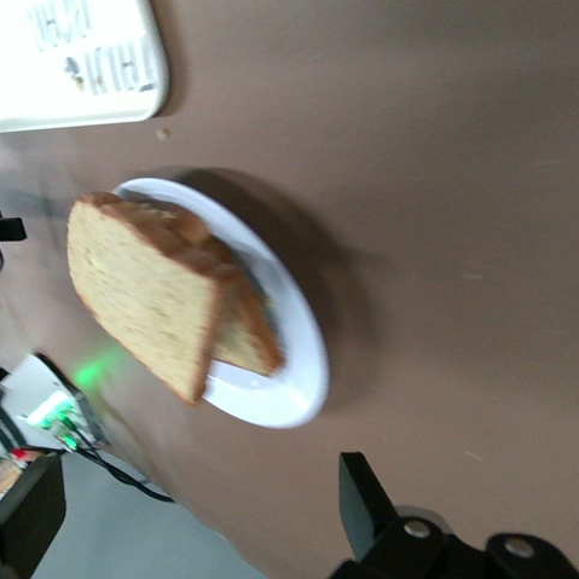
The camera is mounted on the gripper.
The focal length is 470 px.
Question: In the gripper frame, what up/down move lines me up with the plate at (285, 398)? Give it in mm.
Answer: You'd move 41 millimetres down.

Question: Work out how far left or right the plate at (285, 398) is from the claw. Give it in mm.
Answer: 51 millimetres to the right, more or less.

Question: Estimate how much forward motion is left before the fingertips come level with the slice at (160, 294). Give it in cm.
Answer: Estimated 13.3 centimetres.

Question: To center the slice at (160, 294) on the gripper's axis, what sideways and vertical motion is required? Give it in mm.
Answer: Shift 33 millimetres to the left and 42 millimetres up.

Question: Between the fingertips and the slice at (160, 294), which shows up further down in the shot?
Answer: The fingertips are further down in the shot.

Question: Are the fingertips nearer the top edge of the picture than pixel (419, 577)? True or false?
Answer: True.

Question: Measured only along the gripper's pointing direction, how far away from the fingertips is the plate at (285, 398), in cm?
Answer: That'd be 18.0 centimetres.

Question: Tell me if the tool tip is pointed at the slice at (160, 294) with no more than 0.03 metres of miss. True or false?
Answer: False.

